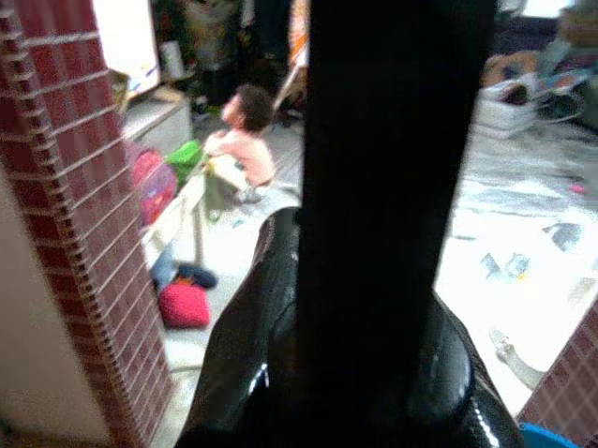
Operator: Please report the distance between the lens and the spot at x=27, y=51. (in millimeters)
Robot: 421 mm.
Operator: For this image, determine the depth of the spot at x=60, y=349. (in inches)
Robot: 26.1 in.
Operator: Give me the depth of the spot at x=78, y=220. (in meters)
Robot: 0.536 m.
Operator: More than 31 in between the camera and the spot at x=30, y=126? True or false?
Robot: False.
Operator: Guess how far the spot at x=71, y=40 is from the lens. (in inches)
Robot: 19.2 in.
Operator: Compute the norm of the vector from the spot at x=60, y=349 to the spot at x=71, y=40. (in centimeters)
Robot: 50.1 cm.
